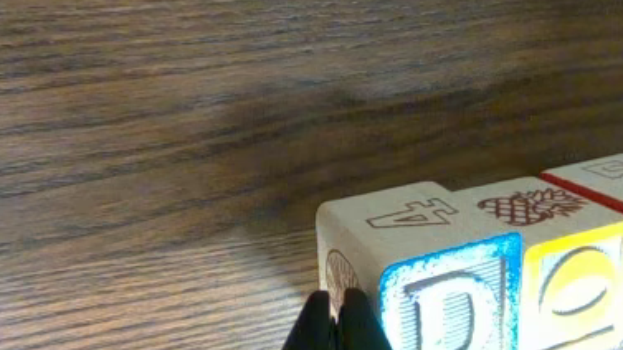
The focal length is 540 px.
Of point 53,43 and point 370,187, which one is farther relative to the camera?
point 370,187

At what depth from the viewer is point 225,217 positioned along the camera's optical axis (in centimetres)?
11.1

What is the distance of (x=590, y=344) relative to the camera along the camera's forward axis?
0.112 metres

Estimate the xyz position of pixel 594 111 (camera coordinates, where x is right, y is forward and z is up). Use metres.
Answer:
(0.075, 0.137, 0.017)

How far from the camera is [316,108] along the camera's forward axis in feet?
0.362

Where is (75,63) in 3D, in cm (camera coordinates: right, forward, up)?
(-4.1, 9.3, 1.9)

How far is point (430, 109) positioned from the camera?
0.392ft

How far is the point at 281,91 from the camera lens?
10.7cm

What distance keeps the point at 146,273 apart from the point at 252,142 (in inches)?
1.28

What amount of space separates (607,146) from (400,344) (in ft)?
0.290

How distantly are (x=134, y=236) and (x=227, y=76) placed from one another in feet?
0.116

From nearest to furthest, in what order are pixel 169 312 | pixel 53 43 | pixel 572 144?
pixel 53 43 → pixel 169 312 → pixel 572 144

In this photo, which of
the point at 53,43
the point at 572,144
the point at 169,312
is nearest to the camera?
the point at 53,43

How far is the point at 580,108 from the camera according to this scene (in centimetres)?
13.5

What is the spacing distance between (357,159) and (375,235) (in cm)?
2.3

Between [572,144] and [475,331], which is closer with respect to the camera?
[475,331]

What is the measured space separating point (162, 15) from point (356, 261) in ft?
0.185

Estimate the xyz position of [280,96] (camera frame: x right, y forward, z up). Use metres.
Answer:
(-0.006, 0.107, 0.016)

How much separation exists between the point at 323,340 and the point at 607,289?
6.8cm

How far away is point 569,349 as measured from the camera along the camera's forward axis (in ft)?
0.360

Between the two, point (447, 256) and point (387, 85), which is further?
point (387, 85)

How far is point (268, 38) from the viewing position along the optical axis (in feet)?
0.337

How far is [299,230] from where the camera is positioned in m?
0.117
